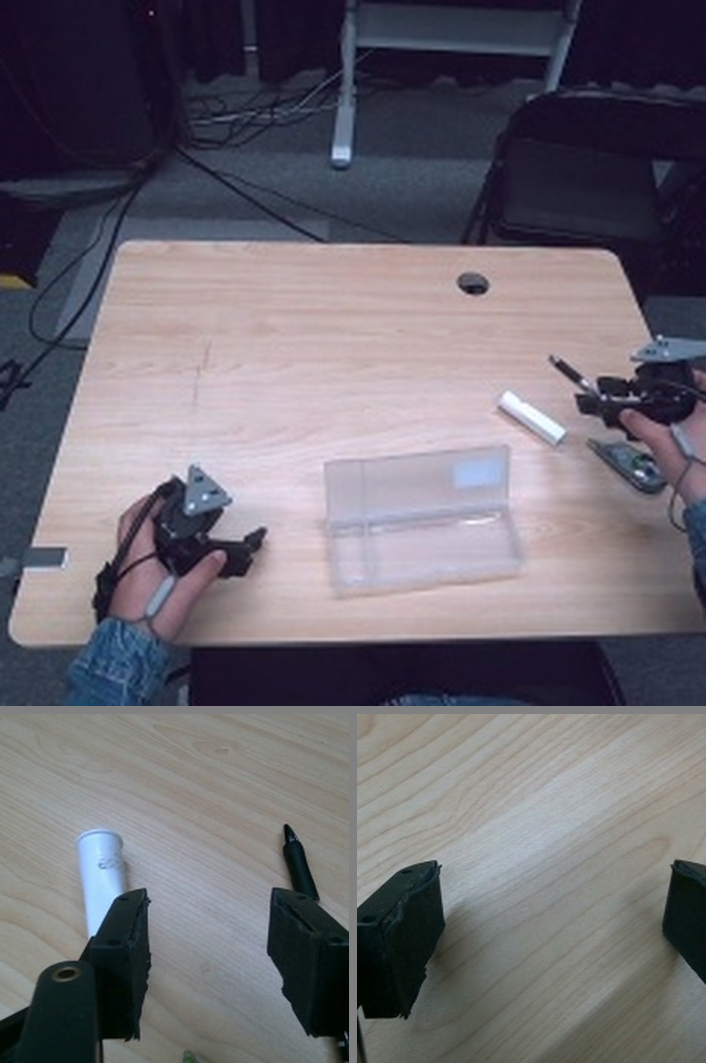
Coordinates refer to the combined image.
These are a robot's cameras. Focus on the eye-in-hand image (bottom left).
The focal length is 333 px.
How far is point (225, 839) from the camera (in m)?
0.206
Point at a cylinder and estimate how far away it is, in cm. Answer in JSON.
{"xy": [104, 879], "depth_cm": 16.5}
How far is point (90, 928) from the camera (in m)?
0.154
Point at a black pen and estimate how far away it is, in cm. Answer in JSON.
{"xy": [299, 865], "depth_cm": 18.4}
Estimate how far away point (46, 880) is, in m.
0.193
